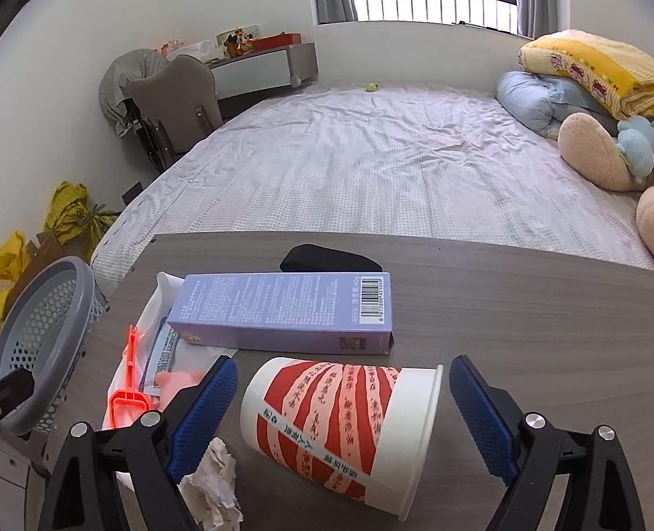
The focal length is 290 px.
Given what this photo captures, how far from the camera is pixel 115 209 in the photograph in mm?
1277

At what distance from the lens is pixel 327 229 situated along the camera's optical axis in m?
0.42

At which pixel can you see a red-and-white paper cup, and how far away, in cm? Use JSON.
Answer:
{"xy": [342, 427], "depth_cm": 8.9}

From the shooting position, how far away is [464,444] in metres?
0.12

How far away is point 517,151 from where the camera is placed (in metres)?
0.61

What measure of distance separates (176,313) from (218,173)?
0.56 m

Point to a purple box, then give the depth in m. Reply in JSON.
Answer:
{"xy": [287, 312], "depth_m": 0.168}

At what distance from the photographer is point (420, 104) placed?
931 mm

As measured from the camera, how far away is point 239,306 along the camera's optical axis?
175 millimetres

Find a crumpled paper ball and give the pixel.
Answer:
[215, 488]

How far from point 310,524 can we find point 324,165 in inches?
23.16

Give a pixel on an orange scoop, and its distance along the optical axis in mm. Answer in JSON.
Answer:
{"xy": [127, 390], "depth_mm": 147}

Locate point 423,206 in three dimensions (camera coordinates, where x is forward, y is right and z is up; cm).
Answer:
(43.9, 15.6, 9.8)

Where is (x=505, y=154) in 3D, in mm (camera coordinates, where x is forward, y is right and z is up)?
(589, 451, 298)

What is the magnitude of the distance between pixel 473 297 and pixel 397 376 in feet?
0.41

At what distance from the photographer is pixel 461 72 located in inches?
46.12

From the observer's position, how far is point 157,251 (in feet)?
0.97

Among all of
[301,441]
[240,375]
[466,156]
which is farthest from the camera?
[466,156]

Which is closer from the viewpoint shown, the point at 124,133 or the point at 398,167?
the point at 398,167

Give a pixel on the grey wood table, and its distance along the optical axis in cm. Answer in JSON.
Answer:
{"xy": [551, 325], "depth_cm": 16.3}

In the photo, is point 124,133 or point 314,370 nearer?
point 314,370

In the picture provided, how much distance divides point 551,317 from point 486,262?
2.91 inches
